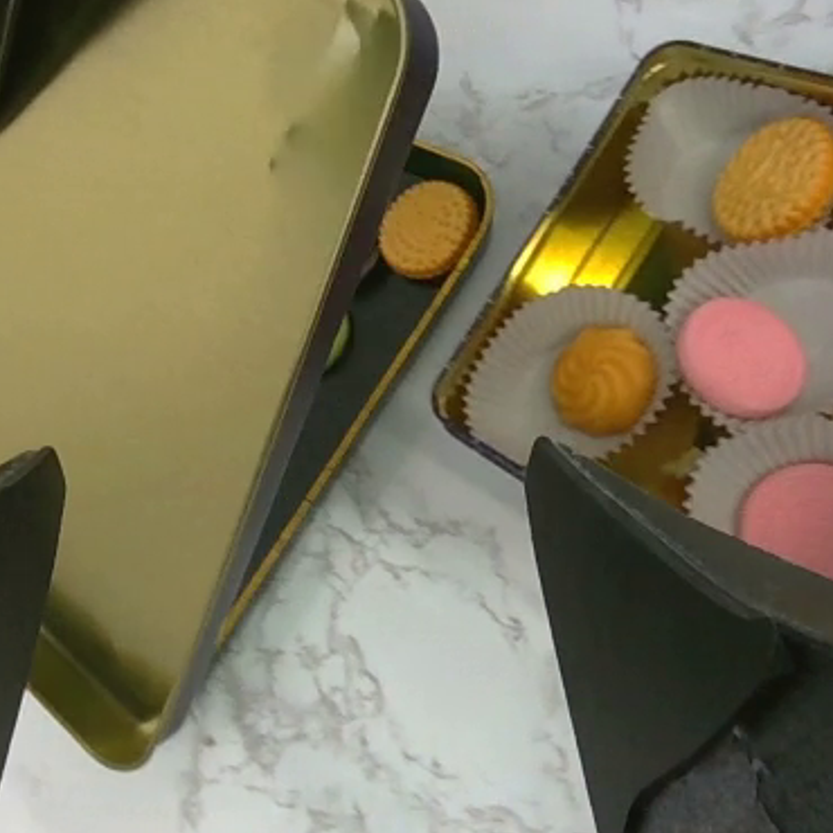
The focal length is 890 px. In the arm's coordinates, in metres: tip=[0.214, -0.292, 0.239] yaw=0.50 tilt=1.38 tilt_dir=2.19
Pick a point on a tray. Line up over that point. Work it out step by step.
Tray: at (70, 282)
Where the gripper would land: (637, 639)
Offset right in the image ≈ -0.071 m
Offset up in the image ≈ 0.065 m
Image right, in the arm's axes = (cos(yaw), sin(yaw)) = (cos(0.50), sin(0.50)) = (0.878, 0.479)
Image up, in the arm's axes = (-sin(yaw), cos(yaw)) = (-0.479, 0.878)
Move = offset right × image right + offset up × image up = -0.071 × (0.878, 0.479) + 0.065 × (-0.479, 0.878) = (-0.093, 0.023) m
New position = tip + move = (0.214, -0.292) + (-0.093, 0.023) = (0.121, -0.269) m
Distance to move = √((-0.093)² + 0.023²) = 0.096 m
Lined up before the move (within 0.02 m)? 0.096 ≥ 0.02, so no
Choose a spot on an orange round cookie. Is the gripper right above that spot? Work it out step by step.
Orange round cookie: at (780, 181)
Where the gripper would land: (637, 639)
Offset right in the image ≈ 0.085 m
Offset up in the image ≈ 0.146 m
Image right, in the arm's axes = (cos(yaw), sin(yaw)) = (cos(0.50), sin(0.50)) = (0.878, 0.479)
Image up, in the arm's axes = (-sin(yaw), cos(yaw)) = (-0.479, 0.878)
Move = offset right × image right + offset up × image up = 0.085 × (0.878, 0.479) + 0.146 × (-0.479, 0.878) = (0.005, 0.169) m
New position = tip + move = (0.214, -0.292) + (0.005, 0.169) = (0.219, -0.123) m
Distance to move = √(0.005² + 0.169²) = 0.169 m
Lined up (within 0.02 m)? 0.169 ≥ 0.02, so no
